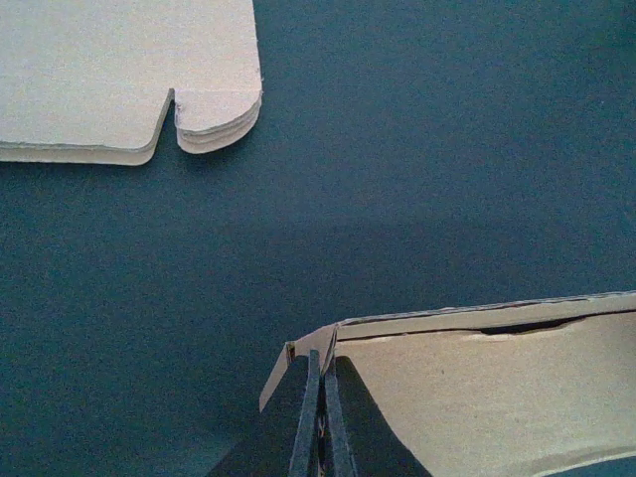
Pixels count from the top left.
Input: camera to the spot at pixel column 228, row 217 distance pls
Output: 239 mm
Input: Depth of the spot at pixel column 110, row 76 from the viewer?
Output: 253 mm
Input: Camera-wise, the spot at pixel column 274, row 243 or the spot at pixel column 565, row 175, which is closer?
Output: the spot at pixel column 274, row 243
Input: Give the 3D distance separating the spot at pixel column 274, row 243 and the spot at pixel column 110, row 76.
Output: 156 mm
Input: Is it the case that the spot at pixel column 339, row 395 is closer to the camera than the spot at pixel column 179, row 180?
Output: yes
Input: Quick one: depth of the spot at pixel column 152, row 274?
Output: 213 mm
